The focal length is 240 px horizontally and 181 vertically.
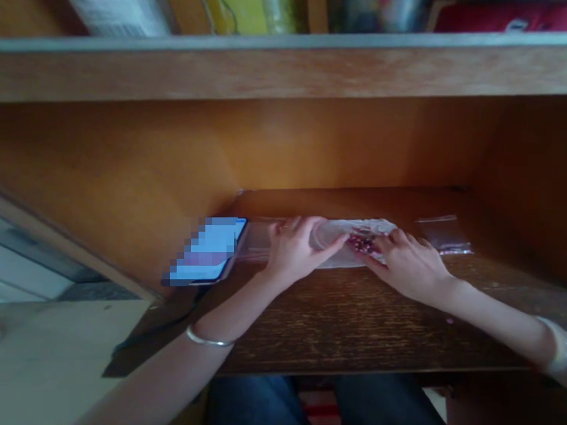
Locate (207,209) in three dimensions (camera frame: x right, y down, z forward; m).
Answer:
(-0.137, -0.008, 0.495)

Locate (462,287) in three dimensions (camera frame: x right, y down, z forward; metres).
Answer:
(0.192, 0.109, 0.228)

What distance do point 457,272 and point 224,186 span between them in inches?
18.75

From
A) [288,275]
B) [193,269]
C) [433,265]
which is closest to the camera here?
[433,265]

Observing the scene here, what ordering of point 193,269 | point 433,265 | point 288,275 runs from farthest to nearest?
1. point 193,269
2. point 288,275
3. point 433,265

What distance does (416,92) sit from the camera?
4.18 inches

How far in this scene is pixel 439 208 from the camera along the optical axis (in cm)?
46.8

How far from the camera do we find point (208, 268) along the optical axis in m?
0.371

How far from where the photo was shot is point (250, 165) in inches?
21.99

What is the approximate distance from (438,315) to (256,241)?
30.8cm

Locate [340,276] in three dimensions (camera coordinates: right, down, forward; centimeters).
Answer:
(8.5, 12.6, 35.0)

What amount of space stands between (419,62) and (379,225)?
37.7cm

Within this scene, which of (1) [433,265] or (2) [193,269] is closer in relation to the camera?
(1) [433,265]

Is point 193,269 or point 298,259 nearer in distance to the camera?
point 298,259

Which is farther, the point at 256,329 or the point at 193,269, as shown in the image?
the point at 193,269

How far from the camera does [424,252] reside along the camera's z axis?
0.874 ft

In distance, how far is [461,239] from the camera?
36.2cm

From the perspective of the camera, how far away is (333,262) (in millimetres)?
375

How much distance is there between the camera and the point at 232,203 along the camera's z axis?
56.5 centimetres

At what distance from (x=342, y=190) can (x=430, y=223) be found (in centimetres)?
23.9

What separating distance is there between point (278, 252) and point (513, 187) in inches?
20.08

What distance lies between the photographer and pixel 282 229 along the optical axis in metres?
0.362

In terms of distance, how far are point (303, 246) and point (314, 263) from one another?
0.035 meters
